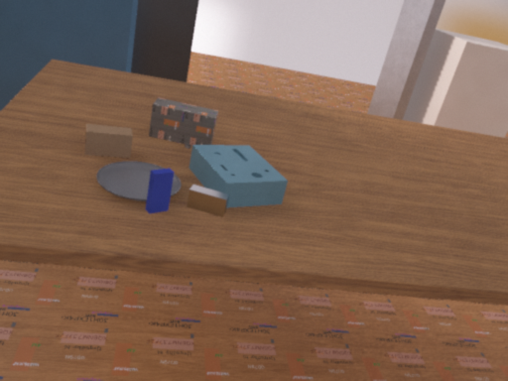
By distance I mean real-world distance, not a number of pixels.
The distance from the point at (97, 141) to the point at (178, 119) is 214 mm.
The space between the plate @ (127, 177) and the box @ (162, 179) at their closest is 10 mm.
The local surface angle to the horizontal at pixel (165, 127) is 90 degrees.
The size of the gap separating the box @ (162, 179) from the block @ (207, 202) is 41 mm.
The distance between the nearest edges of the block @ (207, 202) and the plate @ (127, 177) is 28 mm.
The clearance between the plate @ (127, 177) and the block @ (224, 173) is 51 mm.
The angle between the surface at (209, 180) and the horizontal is 90 degrees.
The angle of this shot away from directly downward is 64 degrees.
